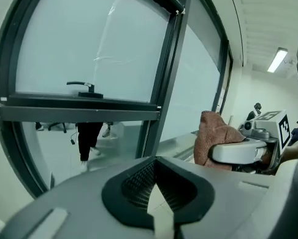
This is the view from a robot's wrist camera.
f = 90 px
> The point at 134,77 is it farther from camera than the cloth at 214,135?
Yes.
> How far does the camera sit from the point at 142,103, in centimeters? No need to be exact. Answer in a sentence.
Looking through the camera, the point at 142,103 is about 57 cm away.
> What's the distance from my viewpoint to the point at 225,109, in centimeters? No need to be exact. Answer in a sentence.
The z-distance from the camera to the point at 225,109 is 227 cm.
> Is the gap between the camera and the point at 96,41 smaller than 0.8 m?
Yes.
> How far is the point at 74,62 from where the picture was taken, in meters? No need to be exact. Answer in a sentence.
The camera is separated from the point at 74,62 by 0.33 m.
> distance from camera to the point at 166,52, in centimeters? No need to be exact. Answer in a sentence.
The camera sees the point at 166,52 at a depth of 53 cm.
